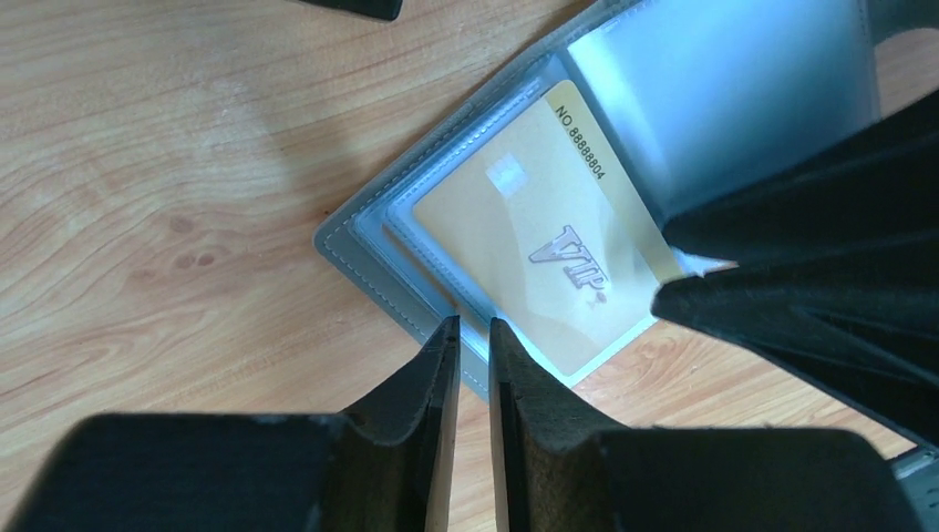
Only counting the approach direction, the tan credit card is forward of the fingertip plane by 2 cm.
Taken left-right from the claw, the tan credit card is located 2 cm to the right.
